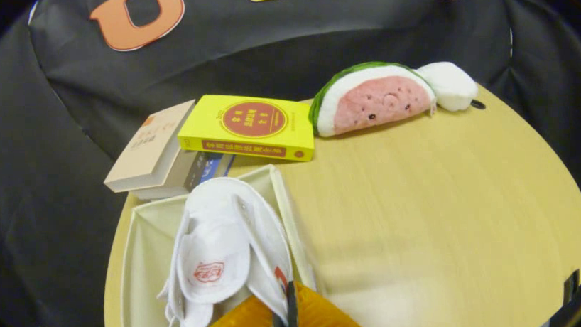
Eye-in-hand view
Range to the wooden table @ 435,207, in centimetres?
31 cm or so.
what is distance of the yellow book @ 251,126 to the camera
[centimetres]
The camera is 45 cm from the yellow book @ 251,126.
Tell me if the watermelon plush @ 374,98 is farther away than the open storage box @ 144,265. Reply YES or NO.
YES.
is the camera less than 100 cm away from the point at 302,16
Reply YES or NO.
YES.
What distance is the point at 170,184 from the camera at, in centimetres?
Approximately 39 cm.
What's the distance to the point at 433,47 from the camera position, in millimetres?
Roughly 589 mm from the viewpoint.
